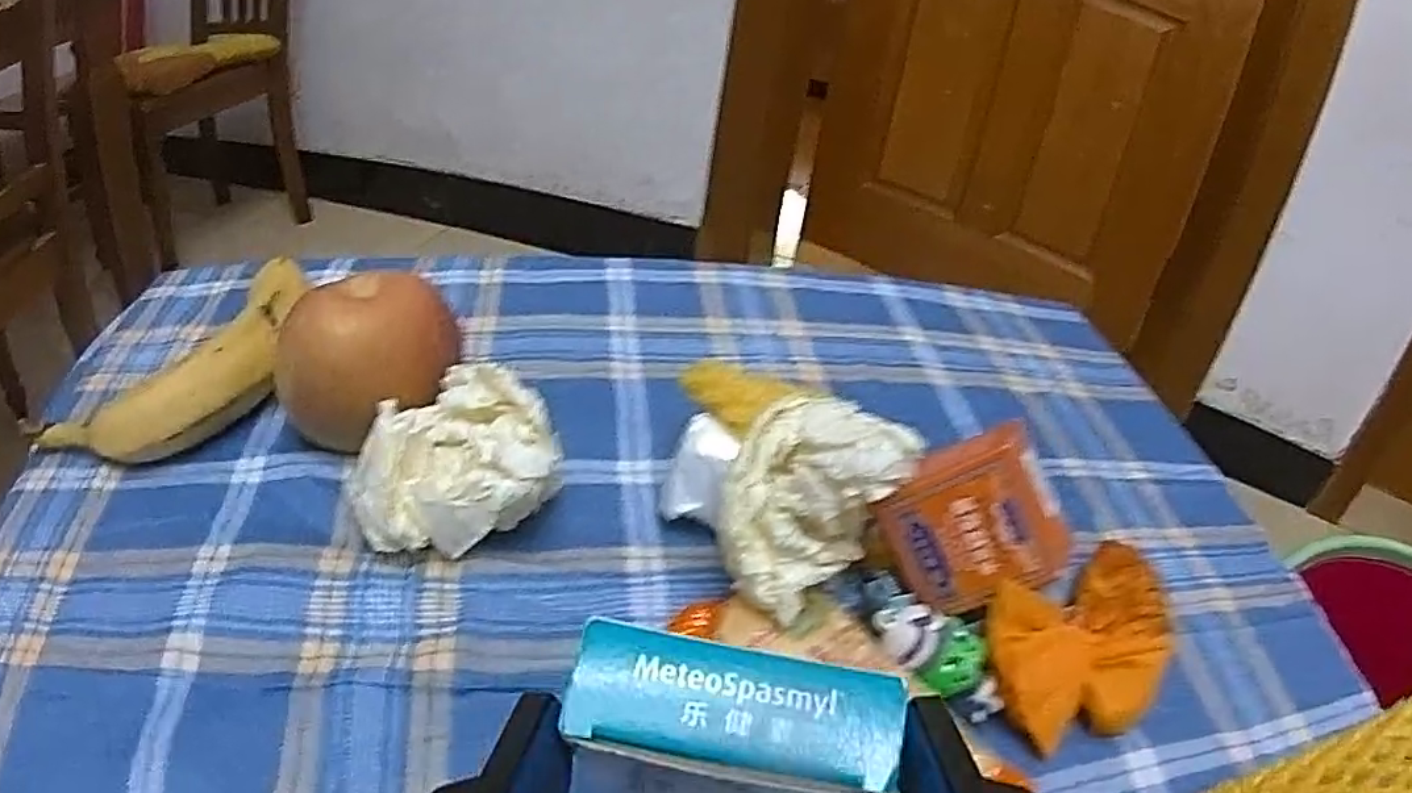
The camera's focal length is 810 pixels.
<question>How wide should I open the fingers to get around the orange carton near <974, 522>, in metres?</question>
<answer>0.05m.</answer>
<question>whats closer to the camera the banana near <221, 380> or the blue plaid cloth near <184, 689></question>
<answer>The blue plaid cloth.</answer>
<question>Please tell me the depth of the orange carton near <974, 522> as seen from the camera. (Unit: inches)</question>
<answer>9in.</answer>
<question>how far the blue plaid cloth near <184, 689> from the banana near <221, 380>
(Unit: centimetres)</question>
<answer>13cm.</answer>
